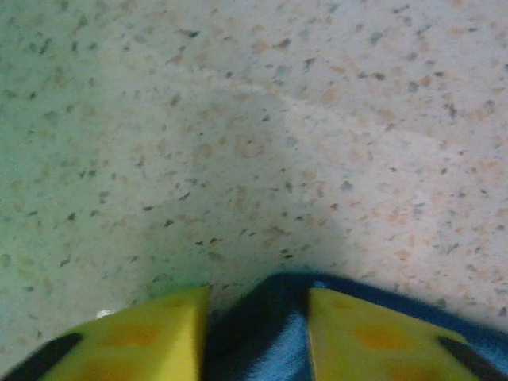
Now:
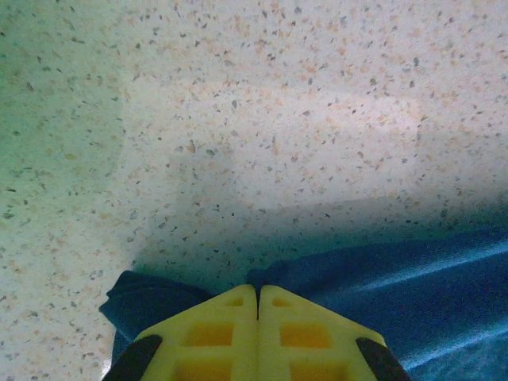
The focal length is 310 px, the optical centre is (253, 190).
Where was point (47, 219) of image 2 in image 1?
out of view
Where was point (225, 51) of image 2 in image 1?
[213, 239]
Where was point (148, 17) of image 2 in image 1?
[93, 172]
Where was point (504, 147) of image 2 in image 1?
out of view
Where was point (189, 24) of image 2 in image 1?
[160, 191]
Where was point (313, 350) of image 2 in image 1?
on the gripper
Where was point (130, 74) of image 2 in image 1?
[56, 256]
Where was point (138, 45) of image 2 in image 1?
[73, 215]
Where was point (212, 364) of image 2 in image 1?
on the gripper
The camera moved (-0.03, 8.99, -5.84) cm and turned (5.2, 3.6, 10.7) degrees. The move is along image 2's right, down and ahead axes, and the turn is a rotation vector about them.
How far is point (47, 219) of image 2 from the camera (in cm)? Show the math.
Match in image 1: out of view, so can't triangulate
Estimated depth ≈ 13.9 cm
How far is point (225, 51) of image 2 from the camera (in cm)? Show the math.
Match in image 1: (213, 239)
Lens distortion: small
With the camera's turn undone = (213, 239) rotated by (-5.2, -3.6, -10.7) degrees = (205, 277)
Shift in y = 277 - 51 = 226 px
Pixels from centre = 277 - 190 = 87 px
Depth = (focal length · move down - pixels from centre · move ahead) / shift = (310 · 8.99 - 87 · (-5.84)) / 226 = (2786.9 - (-508.08)) / 226 = 3294.98 / 226 = 14.6 cm
